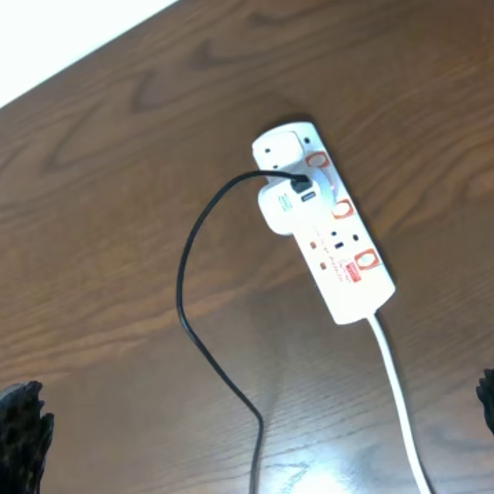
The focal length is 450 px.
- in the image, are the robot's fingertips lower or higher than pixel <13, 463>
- In the image, the robot's fingertips appear higher than pixel <13, 463>.
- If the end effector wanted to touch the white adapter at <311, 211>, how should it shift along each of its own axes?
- It's 56 millimetres right, 73 millimetres down and 315 millimetres forward.
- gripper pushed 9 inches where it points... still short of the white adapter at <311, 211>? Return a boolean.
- true
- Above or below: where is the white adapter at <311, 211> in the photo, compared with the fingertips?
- The white adapter at <311, 211> appears above the fingertips in the photo.
